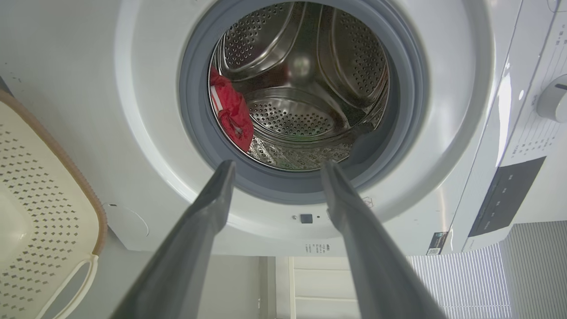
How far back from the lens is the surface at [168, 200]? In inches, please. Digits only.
16.1

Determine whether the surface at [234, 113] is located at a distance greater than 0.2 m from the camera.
yes

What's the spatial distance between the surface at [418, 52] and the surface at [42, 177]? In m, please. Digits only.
0.552

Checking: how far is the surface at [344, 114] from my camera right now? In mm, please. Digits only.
702

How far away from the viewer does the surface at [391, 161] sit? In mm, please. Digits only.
332

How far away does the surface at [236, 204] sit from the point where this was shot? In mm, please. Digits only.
422

